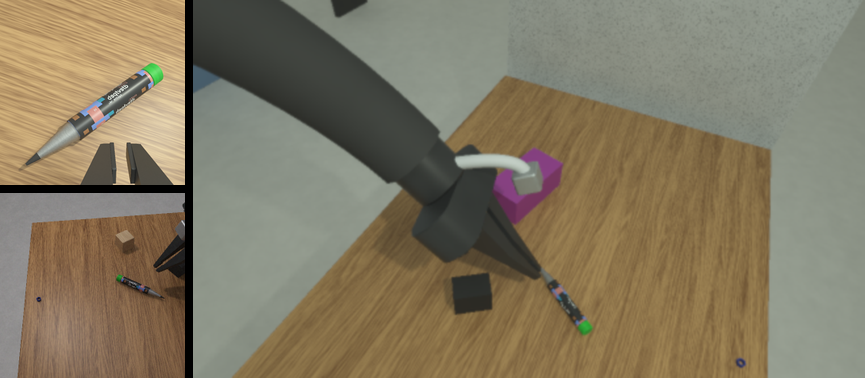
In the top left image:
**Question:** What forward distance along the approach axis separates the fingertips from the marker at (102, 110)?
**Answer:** Close to 50 millimetres.

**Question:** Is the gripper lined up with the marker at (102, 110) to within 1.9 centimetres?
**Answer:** yes

